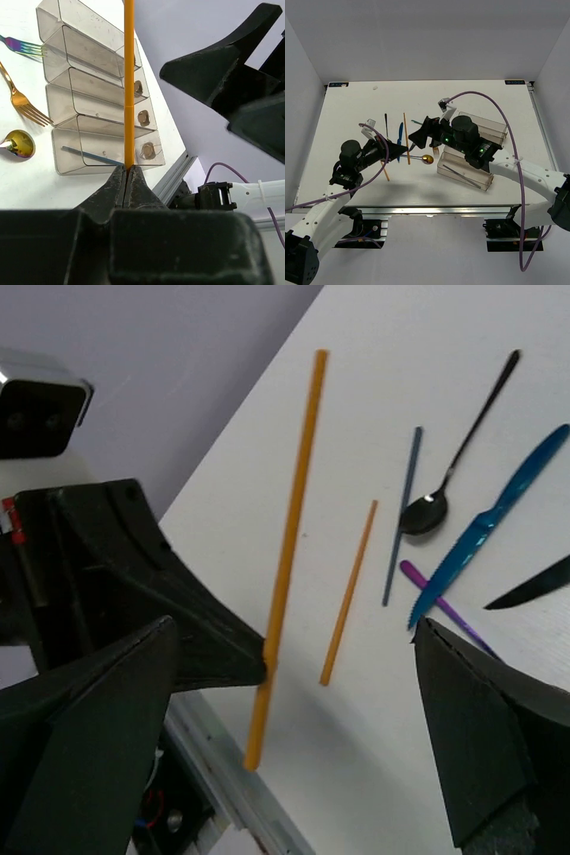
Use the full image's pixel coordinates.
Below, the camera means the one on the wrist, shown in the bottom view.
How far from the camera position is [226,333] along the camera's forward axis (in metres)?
0.655

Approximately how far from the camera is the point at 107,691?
0.324 feet

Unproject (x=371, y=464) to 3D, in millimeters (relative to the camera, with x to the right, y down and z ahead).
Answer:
(91, -111, 487)

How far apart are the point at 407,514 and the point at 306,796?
0.264 m

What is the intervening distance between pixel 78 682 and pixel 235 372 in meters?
0.674

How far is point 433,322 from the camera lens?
19.97 inches

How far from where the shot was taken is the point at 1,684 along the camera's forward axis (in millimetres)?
714

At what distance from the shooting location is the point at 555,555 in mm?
344

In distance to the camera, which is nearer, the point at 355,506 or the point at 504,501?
the point at 504,501

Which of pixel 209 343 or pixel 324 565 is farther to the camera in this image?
pixel 209 343

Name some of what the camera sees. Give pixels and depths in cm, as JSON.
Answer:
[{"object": "black spoon", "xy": [426, 512], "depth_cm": 41.0}]

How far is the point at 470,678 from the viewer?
9.3 centimetres

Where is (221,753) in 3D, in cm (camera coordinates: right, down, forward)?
(-6.4, 18.6, 47.1)

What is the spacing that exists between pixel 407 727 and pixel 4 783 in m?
0.344

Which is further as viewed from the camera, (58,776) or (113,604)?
(113,604)

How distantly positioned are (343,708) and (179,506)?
0.395 metres

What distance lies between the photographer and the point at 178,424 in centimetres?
68.0

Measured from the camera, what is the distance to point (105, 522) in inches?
8.48
